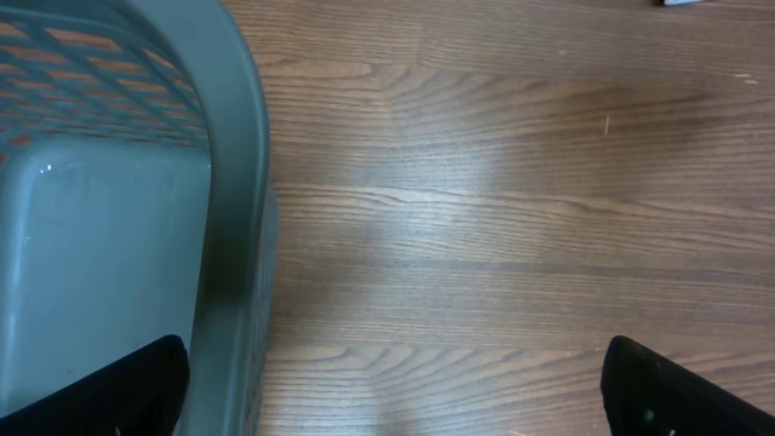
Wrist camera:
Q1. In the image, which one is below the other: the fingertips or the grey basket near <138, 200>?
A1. The fingertips appear below the grey basket near <138, 200> in the image.

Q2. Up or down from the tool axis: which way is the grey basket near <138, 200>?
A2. Shift down.

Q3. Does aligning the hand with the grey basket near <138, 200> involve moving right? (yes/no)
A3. no

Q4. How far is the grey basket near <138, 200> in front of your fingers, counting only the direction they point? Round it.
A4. Still 10 inches.

